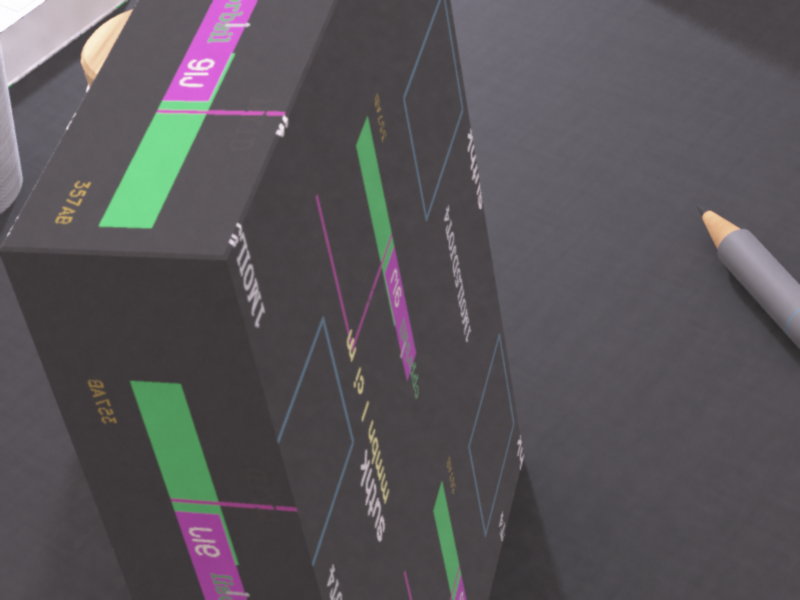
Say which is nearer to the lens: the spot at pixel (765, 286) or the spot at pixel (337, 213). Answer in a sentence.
Out of the spot at pixel (765, 286) and the spot at pixel (337, 213), closest to the camera is the spot at pixel (337, 213).
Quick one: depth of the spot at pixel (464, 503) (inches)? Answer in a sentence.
The depth of the spot at pixel (464, 503) is 26.1 inches.
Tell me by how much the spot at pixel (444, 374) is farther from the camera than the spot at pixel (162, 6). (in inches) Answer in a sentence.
The camera's distance to the spot at pixel (444, 374) is greater than its distance to the spot at pixel (162, 6) by 4.6 inches.
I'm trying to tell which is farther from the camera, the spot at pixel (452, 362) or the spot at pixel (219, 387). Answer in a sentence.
Between the spot at pixel (452, 362) and the spot at pixel (219, 387), the object deeper in the scene is the spot at pixel (452, 362).
